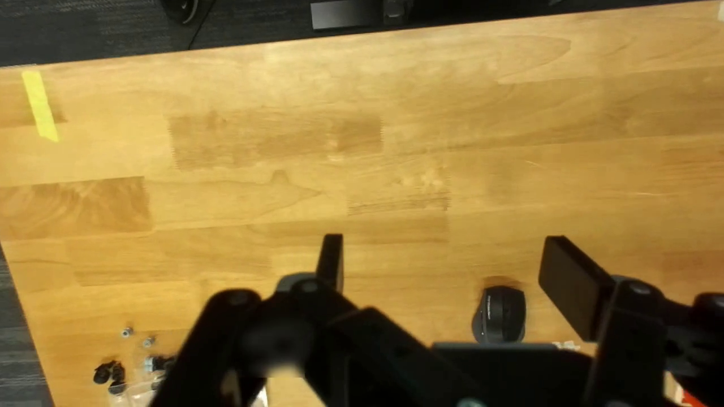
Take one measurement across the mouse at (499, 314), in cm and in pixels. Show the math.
Physical span ≈ 6.8 cm
Edges: (474, 314), (525, 314)
Span in the image = 525 - 474 = 51 px
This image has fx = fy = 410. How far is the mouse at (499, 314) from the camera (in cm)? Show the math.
Depth = focal length · physical span / span in the image = 410 · 6.8 / 51 = 54.7 cm
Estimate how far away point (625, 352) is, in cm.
8.5
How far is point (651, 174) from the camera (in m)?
0.525
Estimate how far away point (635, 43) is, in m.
0.491
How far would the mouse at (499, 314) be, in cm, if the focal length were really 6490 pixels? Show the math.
Depth = focal length · physical span / span in the image = 6490 · 6.8 / 51 = 865.3 cm
